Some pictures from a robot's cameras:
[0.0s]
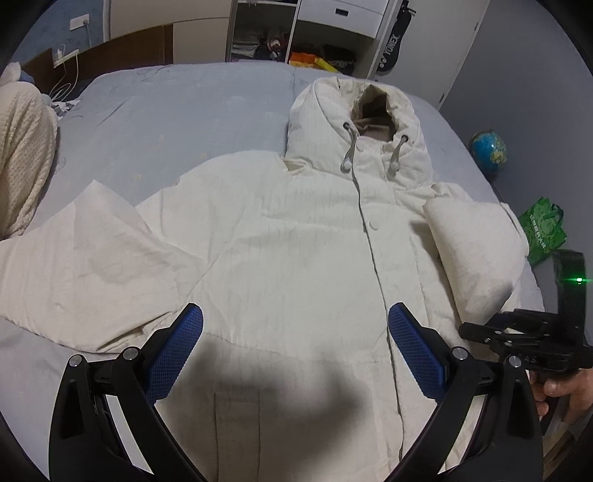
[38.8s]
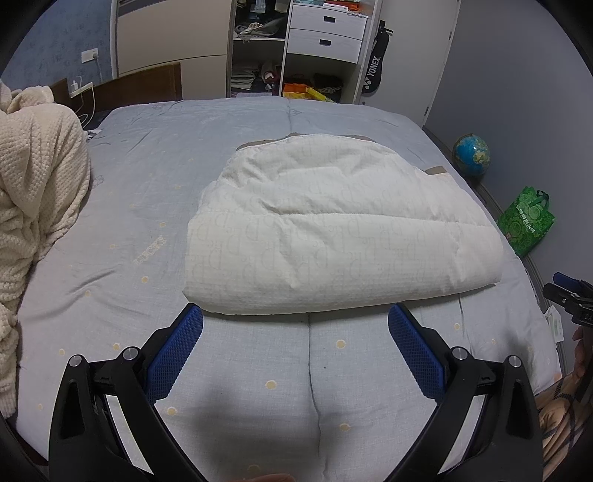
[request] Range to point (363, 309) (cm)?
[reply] 29.8
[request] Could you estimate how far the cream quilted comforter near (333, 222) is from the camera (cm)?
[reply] 25.3
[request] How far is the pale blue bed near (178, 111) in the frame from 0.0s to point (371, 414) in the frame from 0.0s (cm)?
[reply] 63.7
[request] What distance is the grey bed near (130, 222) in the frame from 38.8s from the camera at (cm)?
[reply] 36.8
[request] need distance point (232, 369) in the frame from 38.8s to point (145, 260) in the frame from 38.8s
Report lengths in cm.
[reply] 22.7
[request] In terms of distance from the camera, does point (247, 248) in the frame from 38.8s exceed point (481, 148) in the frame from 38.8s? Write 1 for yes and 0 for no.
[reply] 0
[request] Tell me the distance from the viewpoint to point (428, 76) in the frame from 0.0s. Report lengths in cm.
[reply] 148.3
